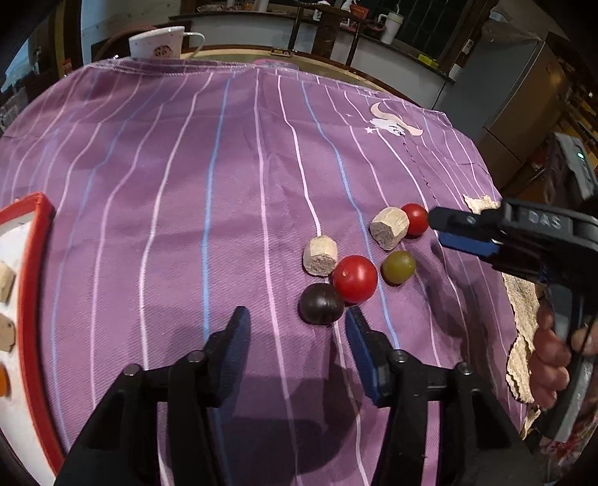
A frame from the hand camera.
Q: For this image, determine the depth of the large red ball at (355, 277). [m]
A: 0.140 metres.
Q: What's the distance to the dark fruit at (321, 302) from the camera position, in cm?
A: 13.4 centimetres.
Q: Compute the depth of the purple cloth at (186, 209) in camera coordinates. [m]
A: 0.159 metres.
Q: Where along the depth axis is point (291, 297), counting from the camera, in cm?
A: 14.9 centimetres.
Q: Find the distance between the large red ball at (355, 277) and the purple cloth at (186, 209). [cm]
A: 13.2 centimetres.
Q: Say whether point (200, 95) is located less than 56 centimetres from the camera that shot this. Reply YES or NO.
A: YES.
